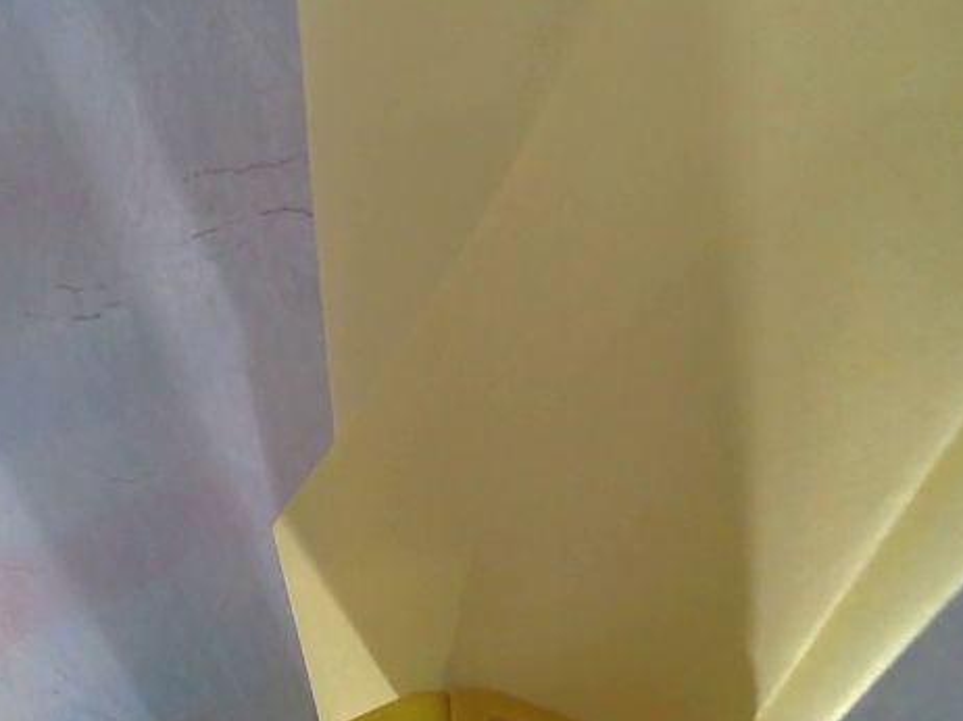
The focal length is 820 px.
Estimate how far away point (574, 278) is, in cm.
6.6
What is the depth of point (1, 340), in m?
0.150
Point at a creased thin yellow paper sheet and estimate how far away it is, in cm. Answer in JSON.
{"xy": [799, 196], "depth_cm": 5.3}
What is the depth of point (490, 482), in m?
0.079
